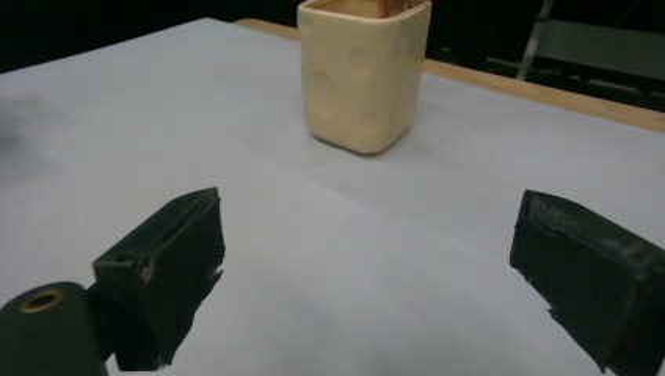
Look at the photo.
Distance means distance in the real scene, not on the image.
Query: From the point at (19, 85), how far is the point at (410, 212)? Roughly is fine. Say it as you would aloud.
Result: forty-nine centimetres
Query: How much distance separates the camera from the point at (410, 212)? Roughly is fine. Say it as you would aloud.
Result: twenty-four centimetres
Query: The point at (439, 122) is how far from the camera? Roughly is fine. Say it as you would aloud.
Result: thirty-three centimetres
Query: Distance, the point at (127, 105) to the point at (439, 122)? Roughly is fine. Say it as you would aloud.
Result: thirty-three centimetres
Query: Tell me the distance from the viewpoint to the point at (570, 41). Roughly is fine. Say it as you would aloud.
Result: one hundred thirty-six centimetres
